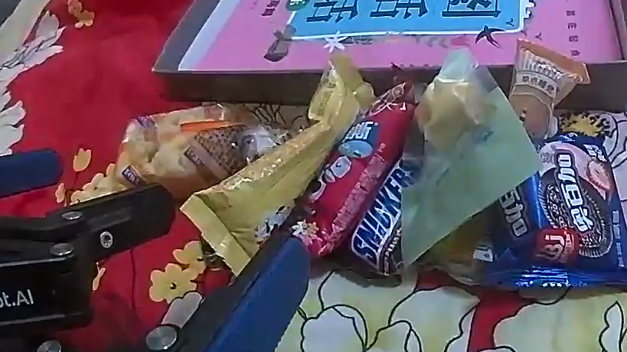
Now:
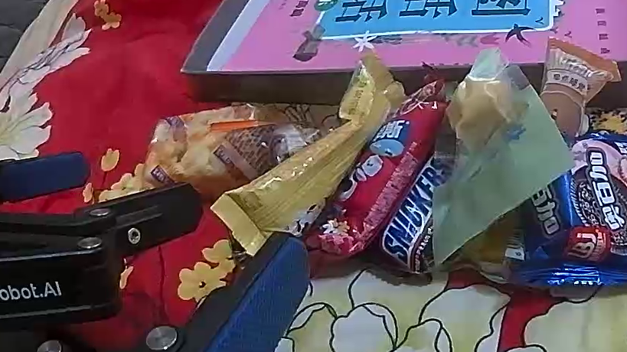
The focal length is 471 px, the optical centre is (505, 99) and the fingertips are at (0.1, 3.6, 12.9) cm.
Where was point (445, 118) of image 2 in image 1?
[414, 119]
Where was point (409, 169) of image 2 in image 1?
[377, 170]
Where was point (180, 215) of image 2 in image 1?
[152, 217]
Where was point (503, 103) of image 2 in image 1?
[471, 105]
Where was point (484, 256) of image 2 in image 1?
[452, 258]
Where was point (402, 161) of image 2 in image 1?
[370, 162]
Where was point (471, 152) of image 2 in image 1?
[440, 154]
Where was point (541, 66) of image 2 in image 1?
[510, 68]
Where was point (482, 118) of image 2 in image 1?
[451, 120]
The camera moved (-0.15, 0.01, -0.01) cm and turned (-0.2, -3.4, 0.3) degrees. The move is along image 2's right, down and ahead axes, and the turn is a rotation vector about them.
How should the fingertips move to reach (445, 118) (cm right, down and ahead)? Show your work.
Same point in image 1: (414, 119)
Lens distortion: small
Corrected for the turn = (414, 119) rotated by (0.2, 3.4, -0.3) degrees = (443, 118)
Shift in x = 443 - 445 = -2 px, too small to triangulate
Estimated depth ≈ 21.0 cm
Right of the camera = (x - centre x) · depth / focal length = (445 - 505) · 21.0 / 471 = -2.7 cm
Down from the camera = (y - centre y) · depth / focal length = (118 - 99) · 21.0 / 471 = 0.8 cm
Offset = (right, down, depth) - fingertips = (-2.7, 0.8, 21.0) - (0.1, 3.6, 12.9) = (-2.8, -2.8, 8.1) cm
Would the fingertips close on that exact spot? no
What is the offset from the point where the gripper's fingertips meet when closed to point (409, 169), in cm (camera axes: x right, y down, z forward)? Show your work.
Same point in image 1: (377, 170)
Lens distortion: small
Corrected for the turn = (377, 170) rotated by (0.2, 3.4, -0.3) degrees = (407, 168)
Shift in x = 407 - 409 = -2 px, too small to triangulate
Estimated depth ≈ 20.3 cm
Right of the camera ≈ -4.3 cm
Down from the camera ≈ 3.1 cm
Offset = (right, down, depth) - fingertips = (-4.3, 3.1, 20.3) - (0.1, 3.6, 12.9) = (-4.4, -0.5, 7.4) cm
Would the fingertips close on that exact spot? no
